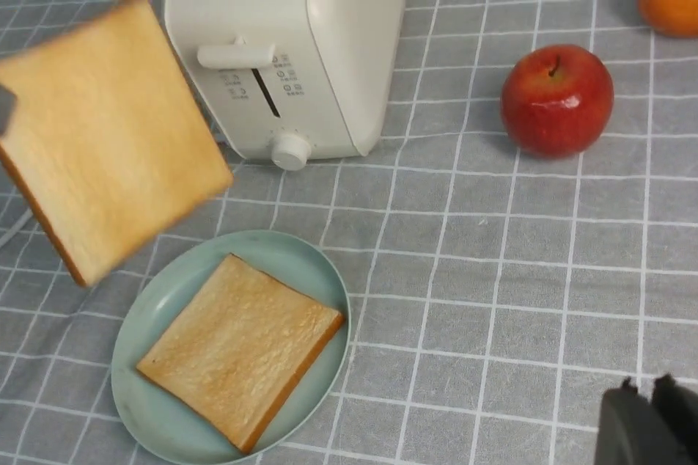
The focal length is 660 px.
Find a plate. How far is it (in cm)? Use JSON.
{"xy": [168, 427], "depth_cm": 48.5}
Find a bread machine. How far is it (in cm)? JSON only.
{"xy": [289, 59], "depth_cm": 45.2}
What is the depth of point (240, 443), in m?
0.446
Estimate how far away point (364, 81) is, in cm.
49.9
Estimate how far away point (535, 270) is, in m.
0.478
